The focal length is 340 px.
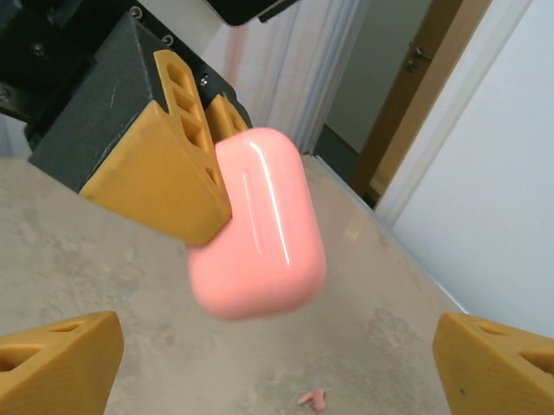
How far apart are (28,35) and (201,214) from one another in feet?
0.273

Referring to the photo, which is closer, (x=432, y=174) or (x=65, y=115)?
(x=65, y=115)

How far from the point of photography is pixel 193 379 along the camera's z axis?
14.50 inches

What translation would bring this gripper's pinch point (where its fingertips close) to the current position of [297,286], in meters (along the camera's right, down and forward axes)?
(0.006, -0.011, 0.001)

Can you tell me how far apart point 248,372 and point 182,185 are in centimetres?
35.6

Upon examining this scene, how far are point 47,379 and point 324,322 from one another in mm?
446

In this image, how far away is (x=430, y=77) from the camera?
688 mm

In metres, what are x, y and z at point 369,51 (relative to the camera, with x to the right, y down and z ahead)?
(0.787, -1.287, 2.832)

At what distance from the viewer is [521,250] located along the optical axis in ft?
1.867

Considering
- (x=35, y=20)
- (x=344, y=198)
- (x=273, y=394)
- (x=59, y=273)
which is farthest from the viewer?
(x=344, y=198)

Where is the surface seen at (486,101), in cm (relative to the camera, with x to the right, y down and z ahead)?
(37.7, -18.5, 60.1)

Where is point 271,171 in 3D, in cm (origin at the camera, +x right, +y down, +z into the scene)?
(-0.1, -1.0, 10.3)

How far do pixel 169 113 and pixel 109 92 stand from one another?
21 millimetres

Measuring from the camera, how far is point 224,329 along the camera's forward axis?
427 millimetres

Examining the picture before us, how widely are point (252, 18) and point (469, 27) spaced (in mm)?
649

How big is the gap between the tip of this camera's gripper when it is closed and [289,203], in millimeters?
35

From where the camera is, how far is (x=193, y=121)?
0.348 feet

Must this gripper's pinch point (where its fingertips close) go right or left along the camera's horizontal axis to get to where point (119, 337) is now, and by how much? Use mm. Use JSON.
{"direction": "left", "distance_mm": 44}

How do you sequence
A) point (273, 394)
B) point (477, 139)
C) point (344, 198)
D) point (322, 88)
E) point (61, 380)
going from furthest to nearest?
point (322, 88), point (344, 198), point (477, 139), point (273, 394), point (61, 380)

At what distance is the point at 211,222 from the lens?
100mm

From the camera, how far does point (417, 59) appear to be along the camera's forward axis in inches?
65.95

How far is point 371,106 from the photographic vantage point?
2.867 metres

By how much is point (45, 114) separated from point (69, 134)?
3.0 centimetres

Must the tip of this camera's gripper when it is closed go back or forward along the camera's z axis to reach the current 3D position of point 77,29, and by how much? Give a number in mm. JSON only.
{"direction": "forward", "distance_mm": 21}

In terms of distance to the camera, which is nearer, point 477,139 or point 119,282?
point 119,282

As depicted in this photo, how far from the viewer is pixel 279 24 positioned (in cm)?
70.8

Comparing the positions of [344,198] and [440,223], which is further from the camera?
[344,198]
